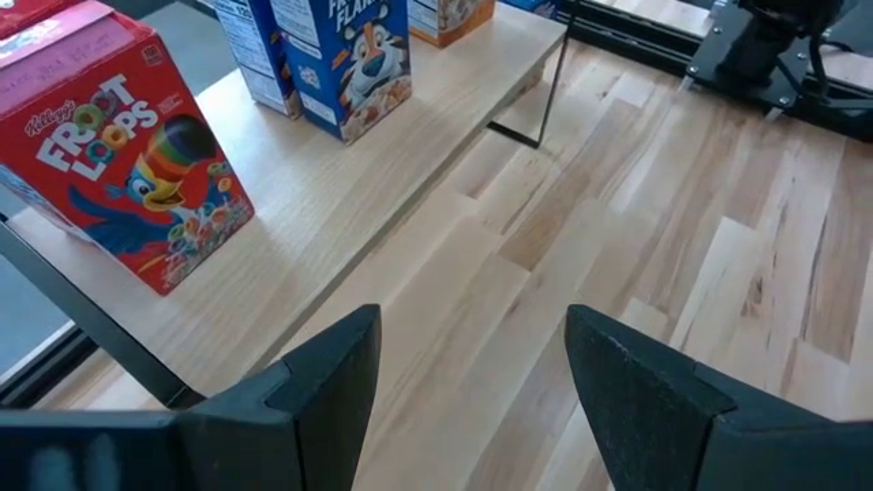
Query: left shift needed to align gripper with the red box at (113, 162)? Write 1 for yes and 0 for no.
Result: 1
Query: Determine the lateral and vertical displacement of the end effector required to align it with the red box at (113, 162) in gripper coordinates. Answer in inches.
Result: Left 5.9 inches; up 1.0 inches
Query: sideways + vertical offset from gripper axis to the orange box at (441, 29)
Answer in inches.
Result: Left 0.4 inches; up 4.0 inches
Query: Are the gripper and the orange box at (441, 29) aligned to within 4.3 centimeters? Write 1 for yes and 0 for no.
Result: 0
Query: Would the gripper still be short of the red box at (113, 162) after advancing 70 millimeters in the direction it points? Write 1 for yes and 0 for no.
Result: 1
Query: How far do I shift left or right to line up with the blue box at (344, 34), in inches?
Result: Left 2.6 inches
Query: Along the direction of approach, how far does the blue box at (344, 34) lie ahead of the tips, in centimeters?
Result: 18.1 centimeters
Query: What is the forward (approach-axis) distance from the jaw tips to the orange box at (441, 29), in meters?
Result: 0.299 meters
